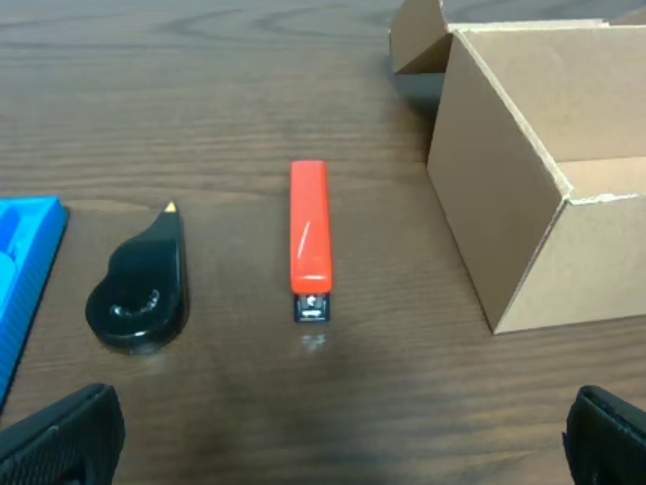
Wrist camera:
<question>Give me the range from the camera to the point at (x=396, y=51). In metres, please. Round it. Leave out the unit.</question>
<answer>0.35</answer>
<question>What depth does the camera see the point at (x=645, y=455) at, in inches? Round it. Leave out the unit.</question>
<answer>3</answer>
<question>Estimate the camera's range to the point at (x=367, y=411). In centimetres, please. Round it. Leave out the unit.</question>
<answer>22</answer>
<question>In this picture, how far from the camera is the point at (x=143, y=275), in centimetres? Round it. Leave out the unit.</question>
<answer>25</answer>
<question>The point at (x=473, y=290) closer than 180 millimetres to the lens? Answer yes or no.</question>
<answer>no</answer>
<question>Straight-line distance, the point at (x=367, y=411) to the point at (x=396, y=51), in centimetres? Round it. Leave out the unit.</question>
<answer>26</answer>
